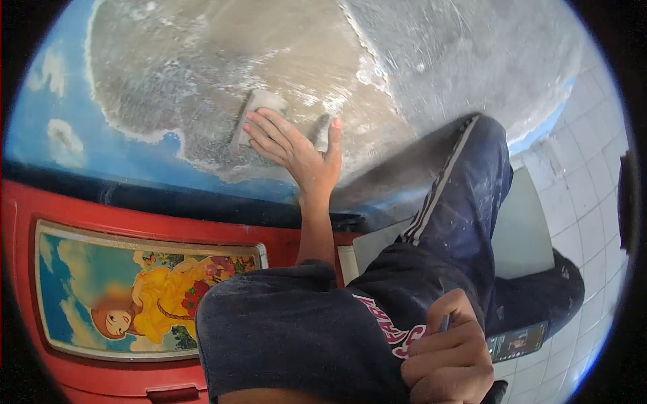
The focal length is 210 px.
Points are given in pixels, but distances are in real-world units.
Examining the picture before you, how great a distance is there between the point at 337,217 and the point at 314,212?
1.608 ft

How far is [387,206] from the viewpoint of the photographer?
2.931 ft

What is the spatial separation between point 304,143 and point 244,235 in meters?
0.285

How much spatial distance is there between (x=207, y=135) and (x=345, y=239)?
619 millimetres

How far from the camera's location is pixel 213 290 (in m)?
0.197

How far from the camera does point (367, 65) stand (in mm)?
216

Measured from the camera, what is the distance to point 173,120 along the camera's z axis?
0.220 m

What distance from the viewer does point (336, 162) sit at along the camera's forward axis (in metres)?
0.304

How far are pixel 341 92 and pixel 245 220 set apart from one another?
1.476ft

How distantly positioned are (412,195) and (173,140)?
33.87 inches

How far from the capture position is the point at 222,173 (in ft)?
1.265

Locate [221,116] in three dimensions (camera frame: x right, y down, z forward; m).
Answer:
(-0.135, -0.121, 0.249)

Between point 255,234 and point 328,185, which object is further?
point 255,234

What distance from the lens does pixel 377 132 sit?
1.210 ft

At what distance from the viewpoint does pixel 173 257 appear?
0.308m

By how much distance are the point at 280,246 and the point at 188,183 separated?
0.851ft

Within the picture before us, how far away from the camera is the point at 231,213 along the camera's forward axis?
0.549m

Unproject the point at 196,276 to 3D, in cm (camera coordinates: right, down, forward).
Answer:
(-23.5, 14.1, 33.3)

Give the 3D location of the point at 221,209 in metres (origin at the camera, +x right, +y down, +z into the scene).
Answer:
(-0.266, 0.017, 0.526)
